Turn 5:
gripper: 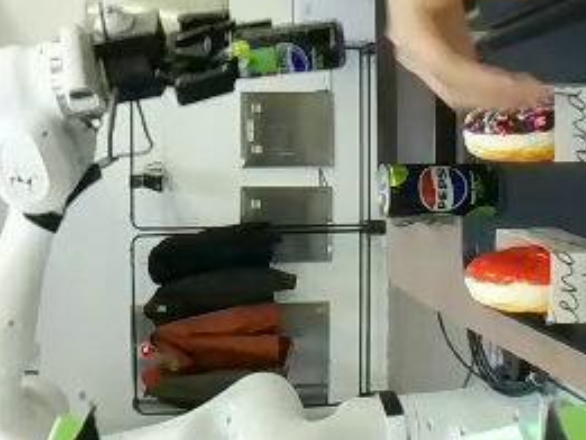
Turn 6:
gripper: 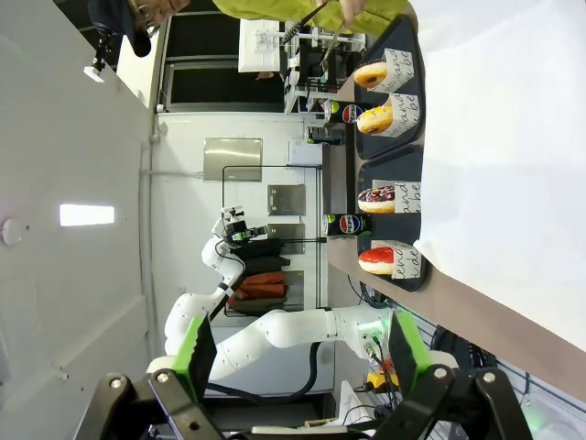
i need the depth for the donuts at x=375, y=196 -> 56.9 centimeters.
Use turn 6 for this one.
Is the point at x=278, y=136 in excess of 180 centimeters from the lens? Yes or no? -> Yes.
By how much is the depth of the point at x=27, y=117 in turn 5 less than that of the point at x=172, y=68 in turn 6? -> 256.8 centimeters.
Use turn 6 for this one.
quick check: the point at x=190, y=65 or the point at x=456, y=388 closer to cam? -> The point at x=456, y=388.
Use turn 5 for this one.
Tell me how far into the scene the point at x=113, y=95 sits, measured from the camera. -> 78.2 centimeters.
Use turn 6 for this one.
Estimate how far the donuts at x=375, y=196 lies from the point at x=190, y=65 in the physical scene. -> 353.5 centimeters.
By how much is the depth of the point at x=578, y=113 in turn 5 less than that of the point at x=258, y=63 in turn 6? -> 163.9 centimeters.
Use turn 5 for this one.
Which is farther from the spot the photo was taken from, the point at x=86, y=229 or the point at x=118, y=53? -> The point at x=86, y=229.
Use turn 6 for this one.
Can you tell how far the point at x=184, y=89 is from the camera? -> 340.2 centimeters.
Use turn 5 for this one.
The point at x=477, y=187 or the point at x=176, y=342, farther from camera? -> The point at x=176, y=342.
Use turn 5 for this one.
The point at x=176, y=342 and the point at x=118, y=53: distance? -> 222.9 centimeters.
